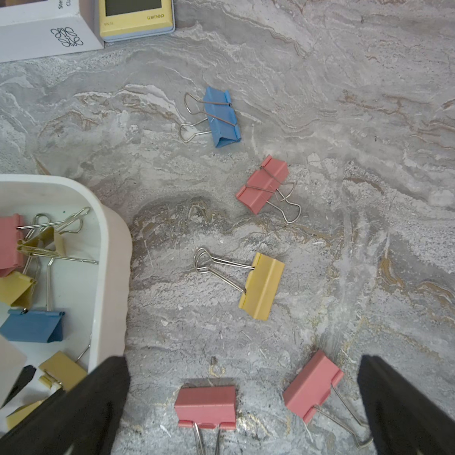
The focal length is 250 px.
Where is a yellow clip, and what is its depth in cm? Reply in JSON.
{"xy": [264, 277], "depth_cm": 22.4}
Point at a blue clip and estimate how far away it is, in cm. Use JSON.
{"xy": [33, 326], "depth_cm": 23.2}
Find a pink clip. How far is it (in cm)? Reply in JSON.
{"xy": [306, 392], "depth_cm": 21.5}
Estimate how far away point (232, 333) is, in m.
0.237
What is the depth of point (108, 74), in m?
0.275
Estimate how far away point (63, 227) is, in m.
0.250
